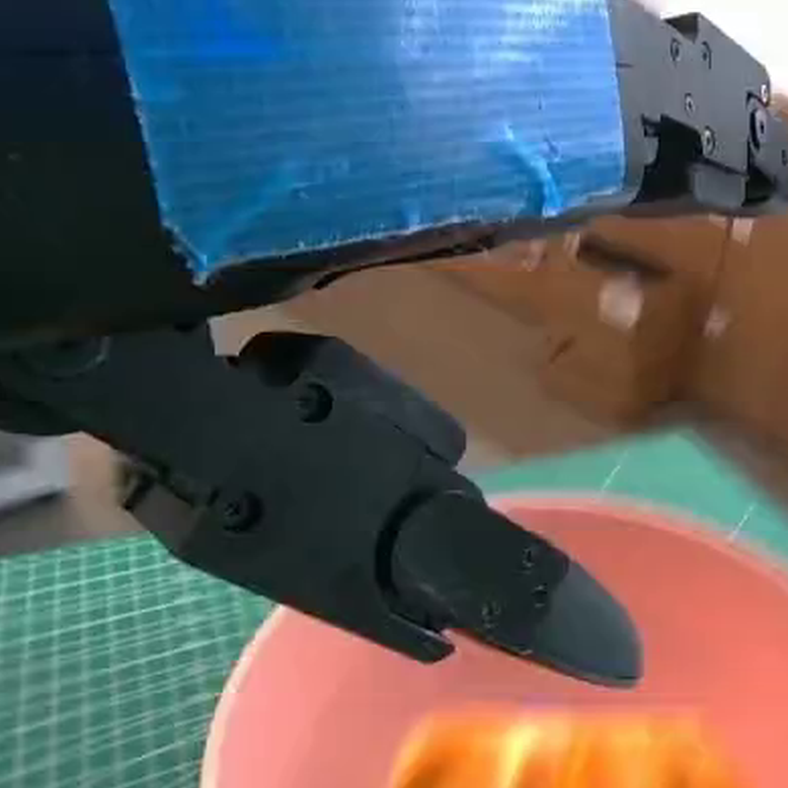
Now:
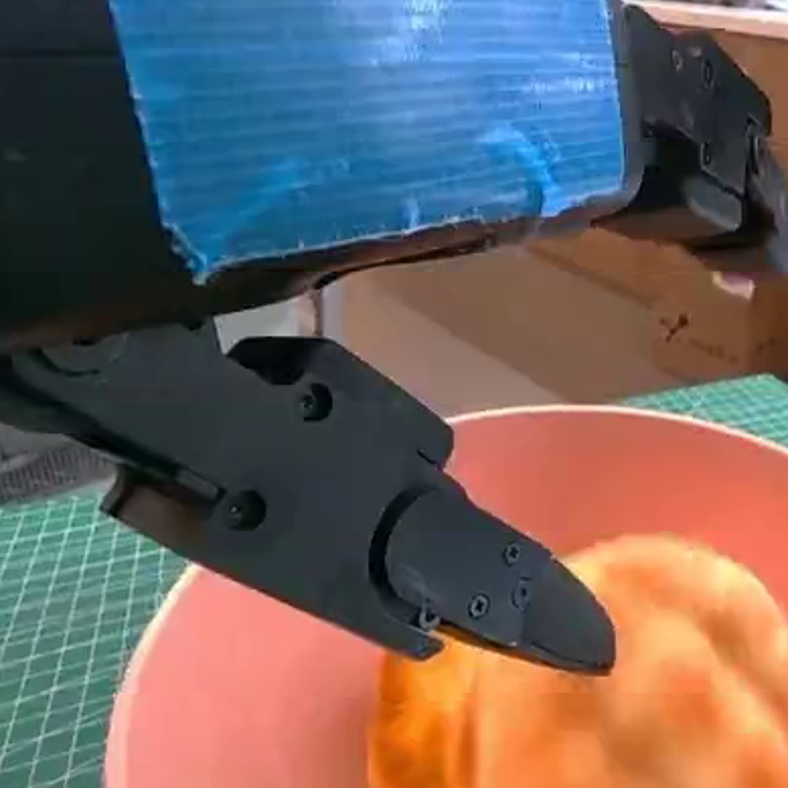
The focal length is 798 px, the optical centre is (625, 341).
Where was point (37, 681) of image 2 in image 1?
[32, 754]
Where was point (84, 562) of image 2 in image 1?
[56, 626]
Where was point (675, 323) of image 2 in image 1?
[559, 347]
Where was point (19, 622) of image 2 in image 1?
out of view
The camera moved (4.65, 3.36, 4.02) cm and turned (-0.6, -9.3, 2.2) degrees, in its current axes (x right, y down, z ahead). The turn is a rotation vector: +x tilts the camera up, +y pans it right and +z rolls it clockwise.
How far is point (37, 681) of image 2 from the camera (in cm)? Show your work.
Match in image 1: (32, 754)
Lens distortion: too large to triangulate
Depth by eye ≈ 27.2 cm
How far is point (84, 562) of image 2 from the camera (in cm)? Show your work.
Match in image 1: (56, 626)
Lens distortion: too large to triangulate
Depth by eye ≈ 32.6 cm
